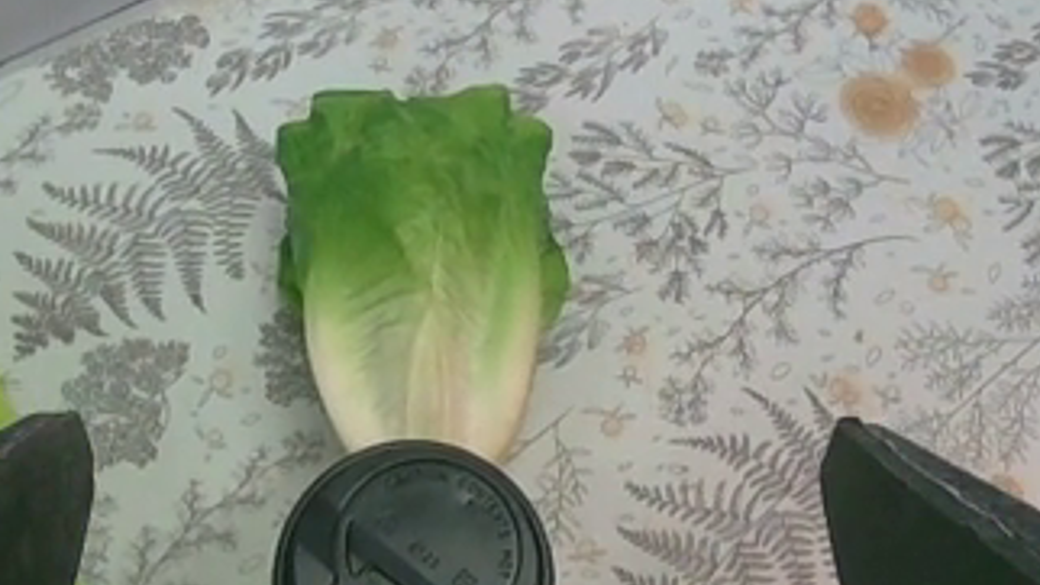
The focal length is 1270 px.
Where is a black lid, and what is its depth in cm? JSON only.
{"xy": [411, 573], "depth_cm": 39.8}
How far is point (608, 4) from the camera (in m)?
0.662
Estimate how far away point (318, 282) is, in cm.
49.5
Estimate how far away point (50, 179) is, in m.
0.592
